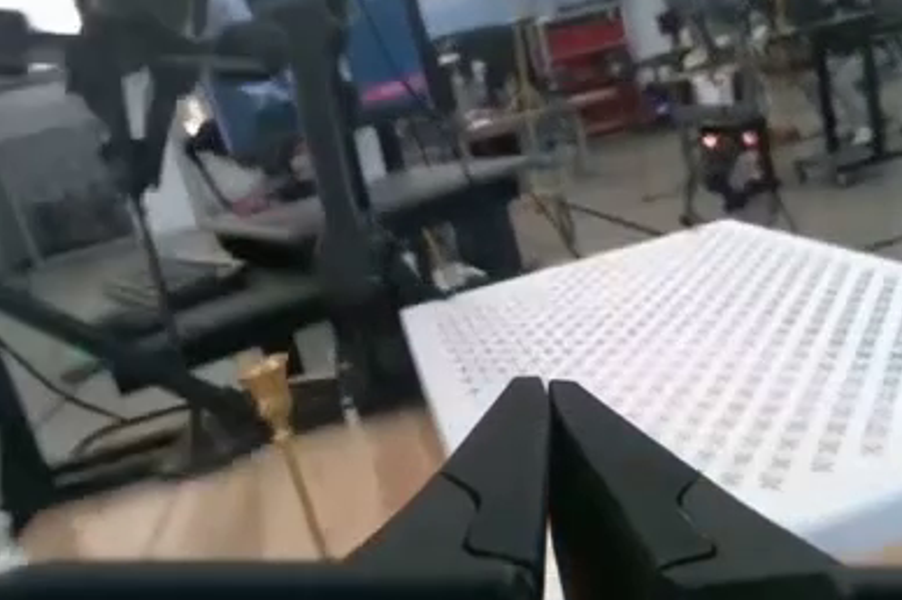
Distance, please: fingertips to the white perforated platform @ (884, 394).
0.19 m

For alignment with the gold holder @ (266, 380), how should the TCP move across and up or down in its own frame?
left 0.13 m; down 0.14 m

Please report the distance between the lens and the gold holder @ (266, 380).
0.42 m

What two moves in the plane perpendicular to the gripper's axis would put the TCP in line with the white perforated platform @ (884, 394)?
right 0.12 m; down 0.07 m

